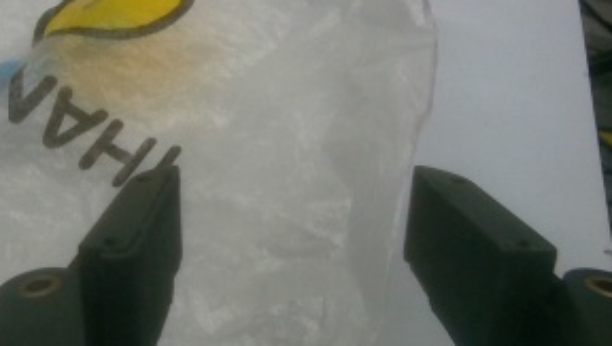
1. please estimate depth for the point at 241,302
7.0 inches, roughly.
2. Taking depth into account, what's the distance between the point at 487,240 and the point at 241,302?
Estimated: 4.8 inches.
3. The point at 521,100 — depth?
The point at 521,100 sits about 10.6 inches away.
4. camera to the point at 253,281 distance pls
Depth: 7.1 inches.
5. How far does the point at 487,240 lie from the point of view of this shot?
Somewhere near 3.0 inches.
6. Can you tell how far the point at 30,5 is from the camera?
Its depth is about 10.6 inches.
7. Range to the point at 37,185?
That's 7.6 inches.
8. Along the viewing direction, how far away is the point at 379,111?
That's 9.3 inches.
